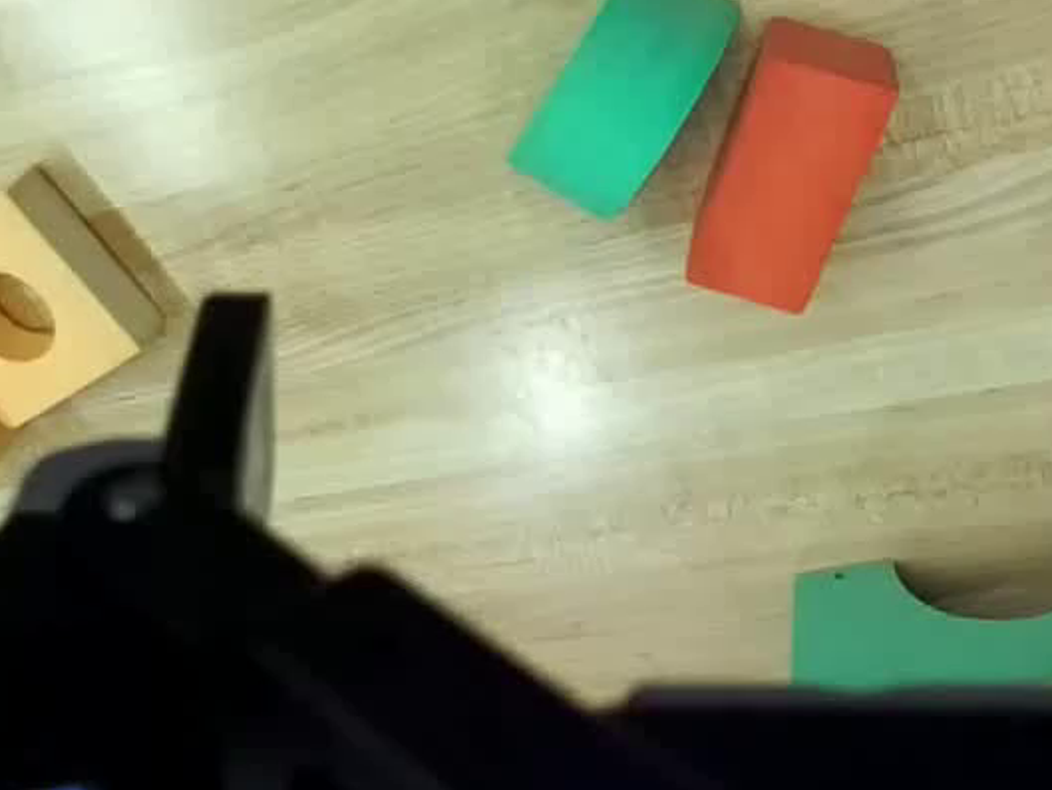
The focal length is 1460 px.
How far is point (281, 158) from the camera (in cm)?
49.8
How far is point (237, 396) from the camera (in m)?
0.131
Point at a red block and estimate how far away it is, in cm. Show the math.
Pixel: (796, 160)
Endpoints: (744, 299), (841, 34)
Span in pixels = √((841 − 744)² + (299 − 34)²) = 282 px
True span ≈ 8.2 cm
Distance from the camera = focal length × true span / span in pixels = 1460 × 8.2 / 282 = 42.5 cm
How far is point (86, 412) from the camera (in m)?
0.570
